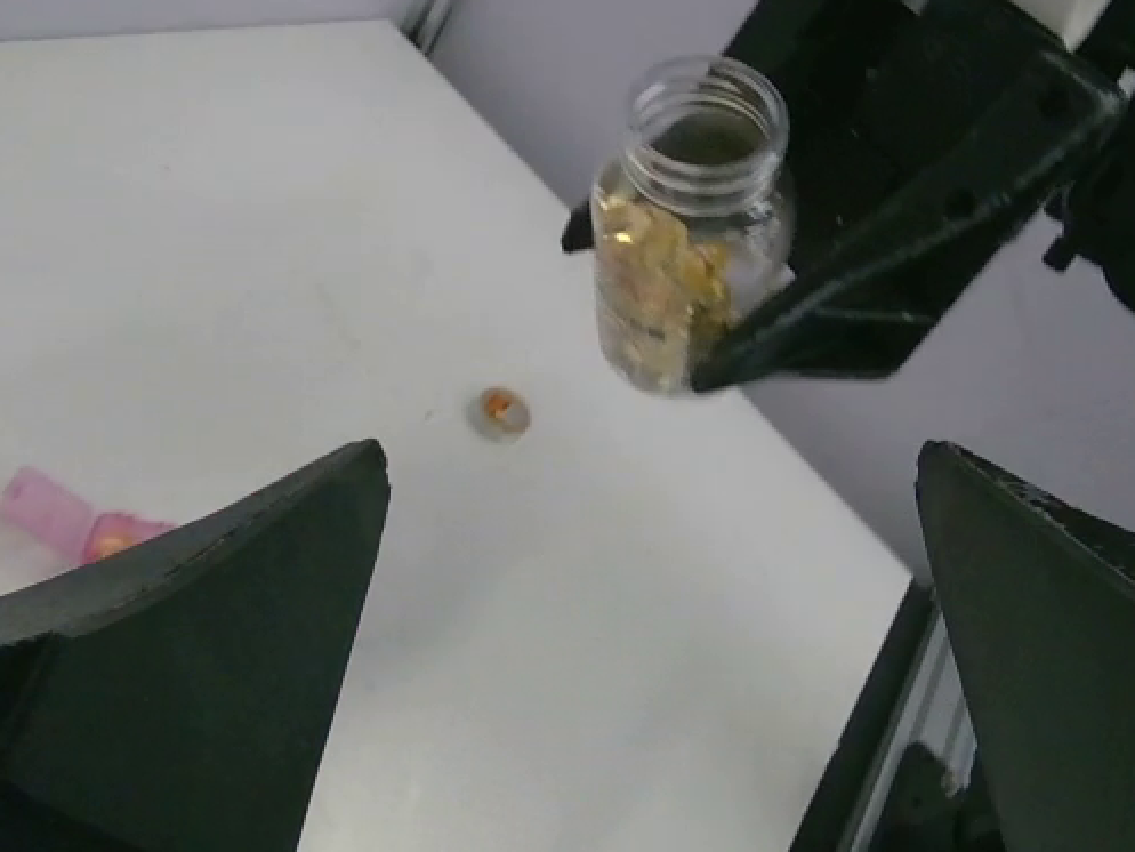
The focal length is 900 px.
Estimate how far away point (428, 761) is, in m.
0.440
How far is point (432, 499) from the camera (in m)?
0.538
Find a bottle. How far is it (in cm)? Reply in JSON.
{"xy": [690, 202], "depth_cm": 20.1}
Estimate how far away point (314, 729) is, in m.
0.121
